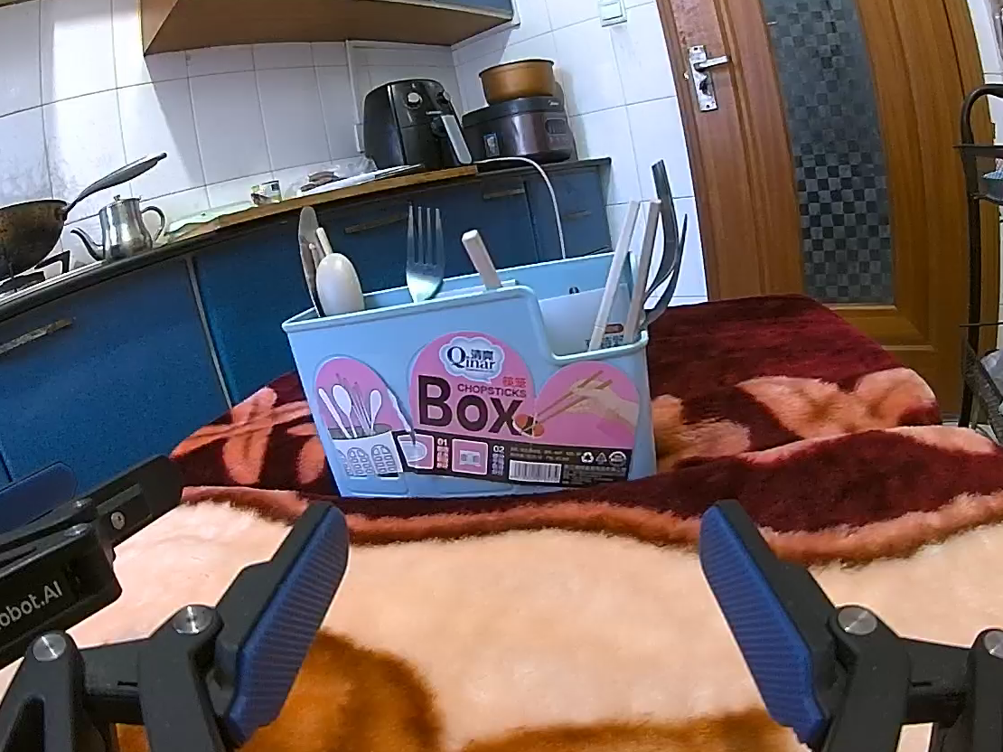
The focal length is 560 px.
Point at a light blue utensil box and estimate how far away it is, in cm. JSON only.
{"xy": [445, 397], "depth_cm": 27.2}
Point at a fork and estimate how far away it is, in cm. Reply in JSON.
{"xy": [426, 225], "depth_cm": 30.6}
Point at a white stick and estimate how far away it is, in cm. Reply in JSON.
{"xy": [642, 283], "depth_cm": 23.7}
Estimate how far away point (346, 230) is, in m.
0.932
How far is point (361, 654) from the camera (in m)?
0.183
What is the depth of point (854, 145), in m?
1.132
